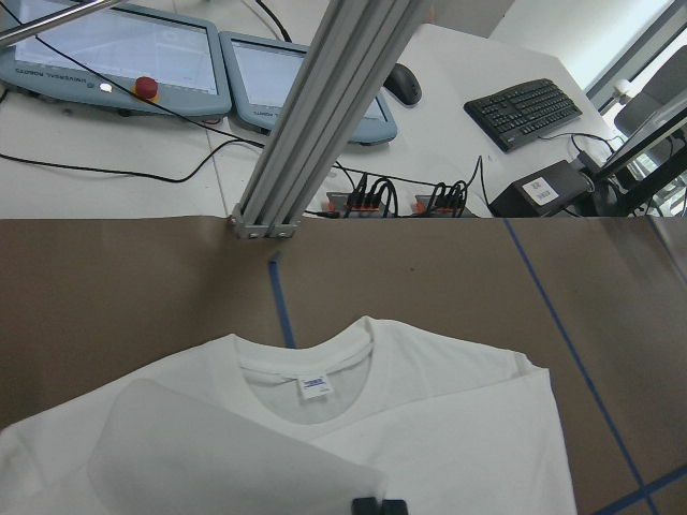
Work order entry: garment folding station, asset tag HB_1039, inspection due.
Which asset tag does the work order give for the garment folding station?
HB_1039
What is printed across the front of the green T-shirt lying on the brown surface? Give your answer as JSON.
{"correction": "The T-shirt is white, not green, and no print is visible on the part of it in view."}
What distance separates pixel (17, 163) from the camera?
587 millimetres
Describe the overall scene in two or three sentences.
A pale garment is spread on a brown surface marked with strips of blue tape, with dark gripper tips at the bottom edge of the view. Behind it is a white desk holding two tablet-like devices with screens, a mouse, a keyboard and various black cables. A silvery metal post rises at the edge of the desk.
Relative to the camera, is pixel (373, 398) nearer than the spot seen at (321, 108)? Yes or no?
no
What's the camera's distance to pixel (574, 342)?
677 millimetres
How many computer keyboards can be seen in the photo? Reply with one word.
One
